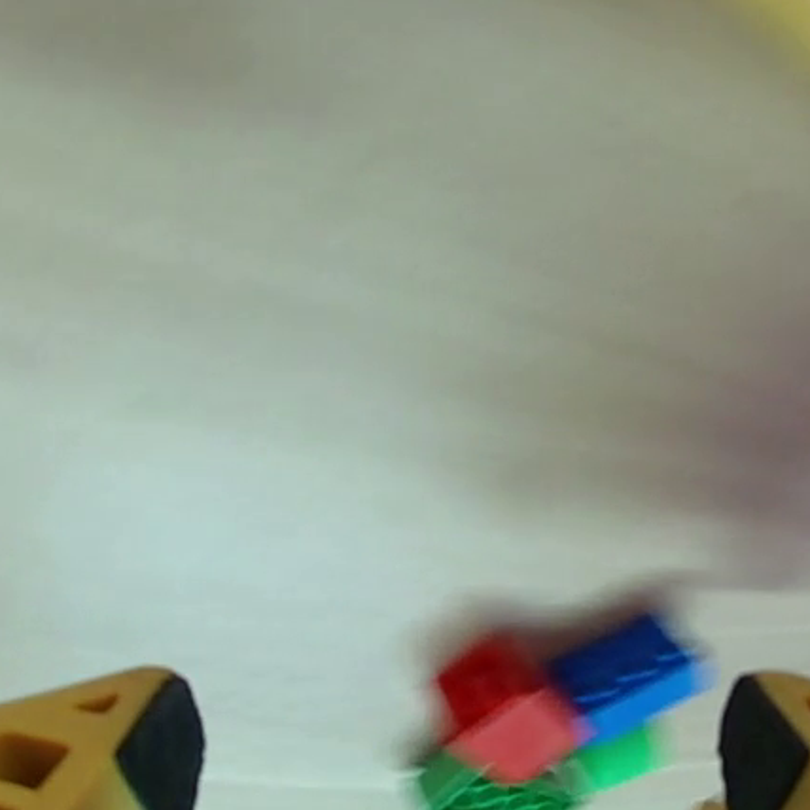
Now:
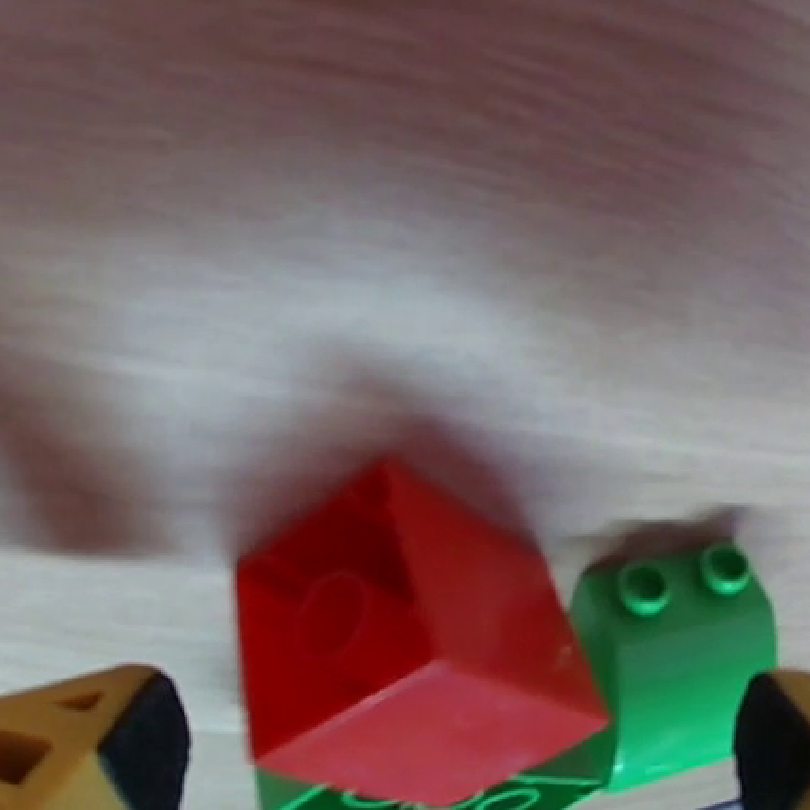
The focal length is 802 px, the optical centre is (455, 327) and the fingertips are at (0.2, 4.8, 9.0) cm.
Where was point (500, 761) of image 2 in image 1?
[542, 757]
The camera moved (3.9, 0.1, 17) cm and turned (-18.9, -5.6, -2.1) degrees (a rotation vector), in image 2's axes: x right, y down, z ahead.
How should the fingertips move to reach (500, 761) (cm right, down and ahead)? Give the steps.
Match in image 1: (542, 757)
Lens distortion: too large to triangulate
Estimated depth ≈ 9.7 cm
Right of the camera ≈ 0.6 cm
Down from the camera ≈ 6.0 cm
Offset = (right, down, depth) - fingertips = (0.6, 6.0, 9.7) - (0.2, 4.8, 9.0) = (0.4, 1.2, 0.7) cm
Would closing now pinch that exact spot? maybe
